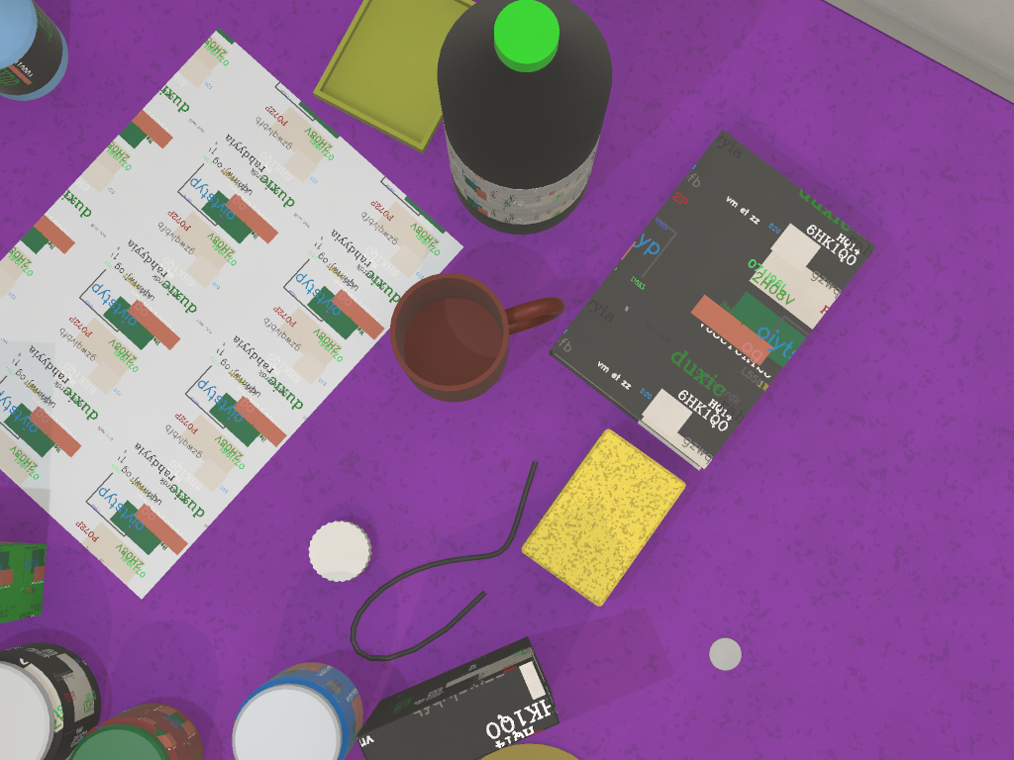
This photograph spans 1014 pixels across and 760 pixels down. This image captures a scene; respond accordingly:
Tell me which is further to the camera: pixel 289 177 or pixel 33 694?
pixel 289 177

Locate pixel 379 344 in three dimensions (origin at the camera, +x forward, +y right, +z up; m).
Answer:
(1.115, -0.080, 0.022)

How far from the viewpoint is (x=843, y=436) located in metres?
1.11

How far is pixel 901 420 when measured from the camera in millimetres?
1111

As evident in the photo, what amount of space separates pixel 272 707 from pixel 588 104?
0.37 meters

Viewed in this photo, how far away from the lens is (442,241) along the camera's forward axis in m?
1.12

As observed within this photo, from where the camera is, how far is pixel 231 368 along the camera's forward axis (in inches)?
43.83

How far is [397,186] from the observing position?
1.12 metres

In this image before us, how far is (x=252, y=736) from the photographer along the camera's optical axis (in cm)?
96.5

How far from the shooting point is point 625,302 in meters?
1.09

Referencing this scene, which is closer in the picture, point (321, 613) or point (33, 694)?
point (33, 694)

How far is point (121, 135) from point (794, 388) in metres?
0.45

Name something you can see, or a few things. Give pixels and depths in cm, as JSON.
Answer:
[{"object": "box", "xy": [463, 710], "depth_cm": 91.7}, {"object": "mug", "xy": [459, 333], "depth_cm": 111.1}]

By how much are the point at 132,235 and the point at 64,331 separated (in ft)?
0.24

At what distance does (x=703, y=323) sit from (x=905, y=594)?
0.21 meters

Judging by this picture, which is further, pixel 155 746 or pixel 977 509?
pixel 977 509

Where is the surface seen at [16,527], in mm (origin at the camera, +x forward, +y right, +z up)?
(1106, -305, -92)

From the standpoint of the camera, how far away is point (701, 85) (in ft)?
3.70
